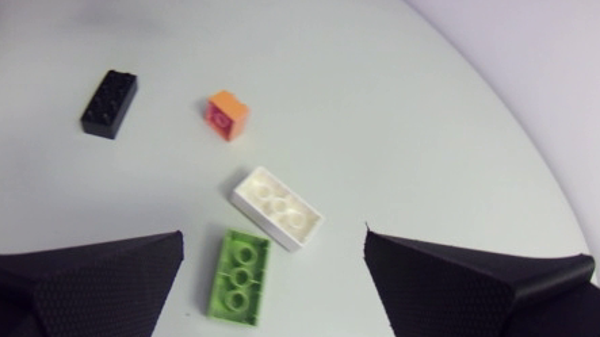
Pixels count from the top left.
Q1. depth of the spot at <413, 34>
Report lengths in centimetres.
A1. Approximately 54.4 cm.

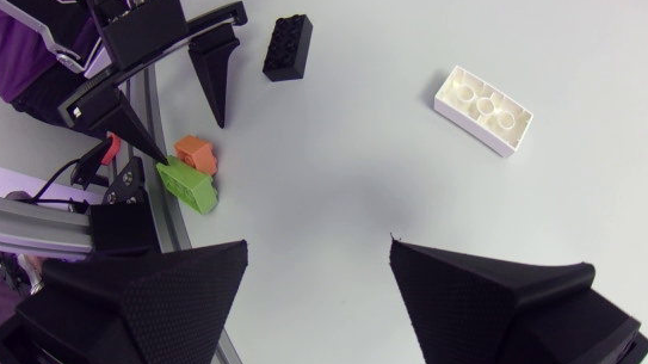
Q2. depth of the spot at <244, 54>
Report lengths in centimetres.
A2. Approximately 25.6 cm.

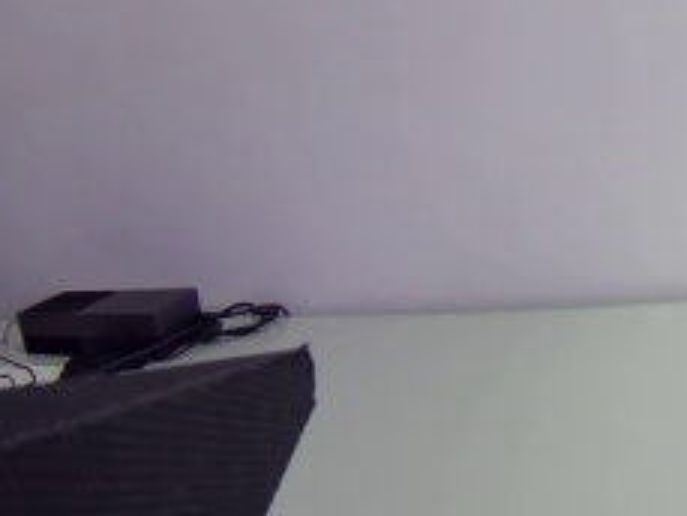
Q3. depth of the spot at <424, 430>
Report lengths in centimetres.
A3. Approximately 53.2 cm.

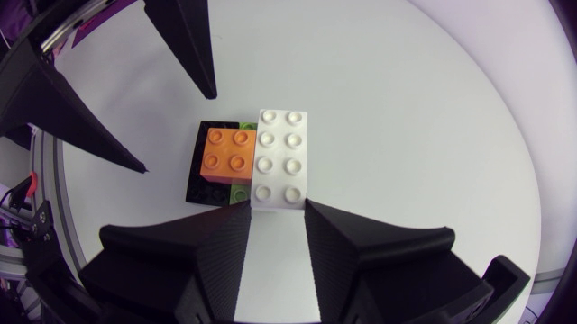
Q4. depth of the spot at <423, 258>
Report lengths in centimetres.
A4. Approximately 3.8 cm.

